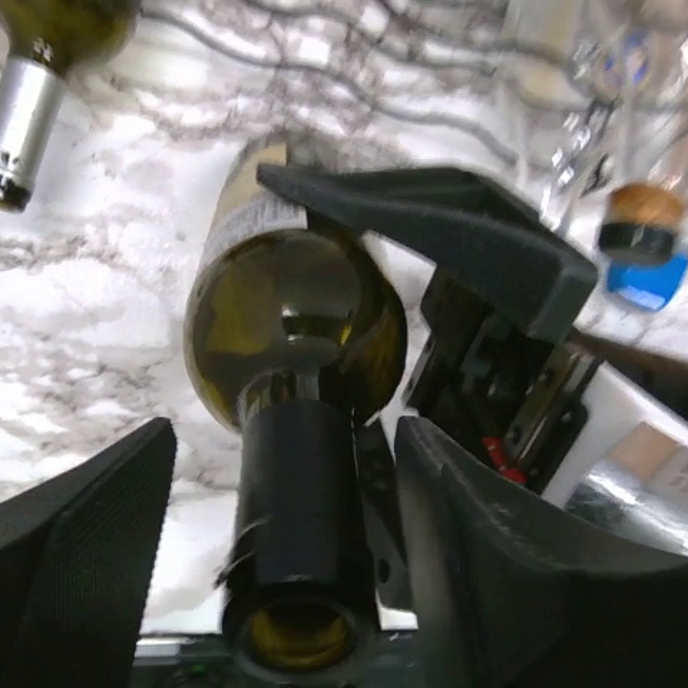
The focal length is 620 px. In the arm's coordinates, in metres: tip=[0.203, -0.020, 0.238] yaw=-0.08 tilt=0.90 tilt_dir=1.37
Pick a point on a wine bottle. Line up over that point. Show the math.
Wine bottle: at (65, 32)
Spot straight below the gripper: (283, 429)
Gap right in the image ≈ -0.086 m
Gap up in the image ≈ 0.176 m
Image right, in the arm's axes = (cos(yaw), sin(yaw)) = (cos(-0.08), sin(-0.08)) = (0.997, -0.080)
Image up, in the arm's axes = (-sin(yaw), cos(yaw)) = (0.080, 0.997)
Move = gap right × image right + gap up × image up = -0.086 × (0.997, -0.080) + 0.176 × (0.080, 0.997) = (-0.072, 0.182) m
New position = tip + move = (0.203, -0.020) + (-0.072, 0.182) = (0.131, 0.162) m
Length of the move = √((-0.072)² + 0.182²) = 0.196 m
Lined up to begin with (within 0.02 m)? 0.196 ≥ 0.02, so no
